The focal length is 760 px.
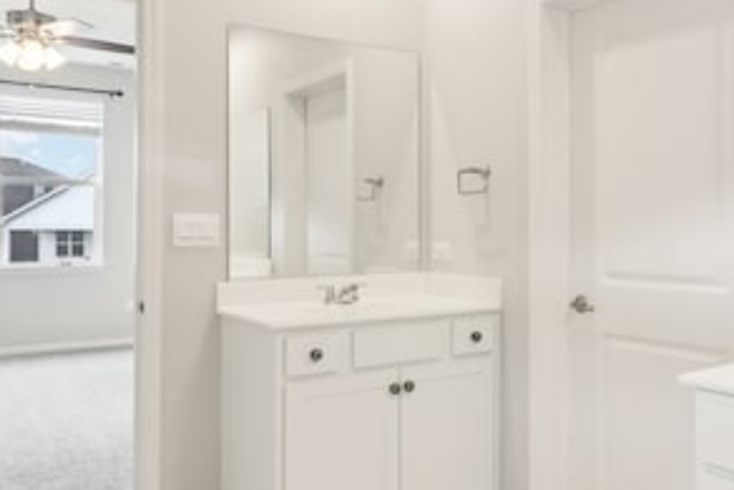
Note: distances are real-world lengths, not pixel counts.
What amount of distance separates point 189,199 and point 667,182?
68.6 inches

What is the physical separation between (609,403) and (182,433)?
5.19 ft

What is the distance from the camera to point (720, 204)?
7.31ft

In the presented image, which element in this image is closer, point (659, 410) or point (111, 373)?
point (659, 410)

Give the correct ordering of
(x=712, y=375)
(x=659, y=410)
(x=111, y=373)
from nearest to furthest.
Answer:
(x=712, y=375)
(x=659, y=410)
(x=111, y=373)

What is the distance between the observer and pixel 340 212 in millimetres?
3310

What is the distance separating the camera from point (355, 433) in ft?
8.93

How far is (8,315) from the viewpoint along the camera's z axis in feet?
24.1

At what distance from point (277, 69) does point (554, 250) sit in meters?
1.33

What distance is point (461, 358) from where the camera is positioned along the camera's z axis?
2.93 meters

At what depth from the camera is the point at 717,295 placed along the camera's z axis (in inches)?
88.2

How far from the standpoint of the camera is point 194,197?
9.86ft

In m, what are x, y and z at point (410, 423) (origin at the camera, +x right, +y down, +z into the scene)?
(0.18, 0.65, 2.83)

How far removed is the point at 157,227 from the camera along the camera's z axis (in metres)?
2.95

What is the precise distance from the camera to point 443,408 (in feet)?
9.49

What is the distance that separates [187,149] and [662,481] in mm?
2077

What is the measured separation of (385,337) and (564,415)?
74 centimetres

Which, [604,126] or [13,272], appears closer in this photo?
[604,126]

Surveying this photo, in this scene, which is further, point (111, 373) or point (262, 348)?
point (111, 373)

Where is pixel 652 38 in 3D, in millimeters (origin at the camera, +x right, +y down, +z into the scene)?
(973, -703, 2460)

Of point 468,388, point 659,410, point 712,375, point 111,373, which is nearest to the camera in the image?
point 712,375

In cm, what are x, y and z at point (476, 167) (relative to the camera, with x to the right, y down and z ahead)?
(46, -32, 312)

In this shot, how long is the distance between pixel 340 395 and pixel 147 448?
0.77 metres
